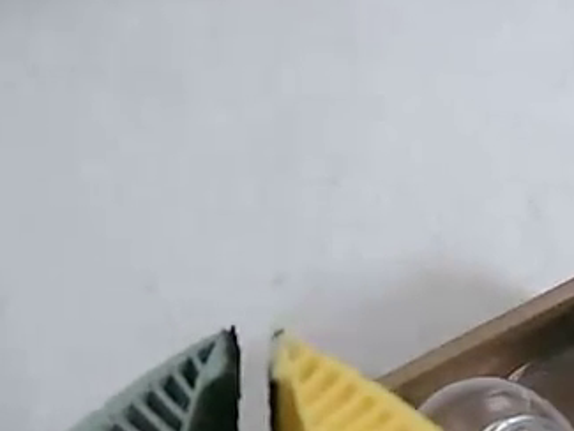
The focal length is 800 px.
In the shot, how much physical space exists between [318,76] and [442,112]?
0.050 meters

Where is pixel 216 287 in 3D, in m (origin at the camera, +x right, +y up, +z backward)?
(-0.025, -0.025, -0.282)

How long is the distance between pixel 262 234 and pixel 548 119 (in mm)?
121

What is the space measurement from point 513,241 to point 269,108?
4.10 inches

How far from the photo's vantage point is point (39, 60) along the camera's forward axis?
309 mm

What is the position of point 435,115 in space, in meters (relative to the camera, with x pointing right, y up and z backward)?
(0.058, 0.039, -0.308)

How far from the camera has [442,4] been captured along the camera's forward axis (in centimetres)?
32.2

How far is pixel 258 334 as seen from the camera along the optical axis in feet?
0.905

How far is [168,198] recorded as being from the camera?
0.294 m

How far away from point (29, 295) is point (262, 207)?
0.086 metres

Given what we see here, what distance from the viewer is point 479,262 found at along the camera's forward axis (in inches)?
11.27

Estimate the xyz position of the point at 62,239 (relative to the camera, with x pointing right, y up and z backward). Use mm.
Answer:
(-79, -8, -284)

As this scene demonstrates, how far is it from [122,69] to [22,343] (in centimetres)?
11.0

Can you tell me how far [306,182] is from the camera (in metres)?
0.298

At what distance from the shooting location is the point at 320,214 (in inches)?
11.58

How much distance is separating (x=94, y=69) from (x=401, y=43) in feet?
0.399

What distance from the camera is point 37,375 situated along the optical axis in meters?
0.265

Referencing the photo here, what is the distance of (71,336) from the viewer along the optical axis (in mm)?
271
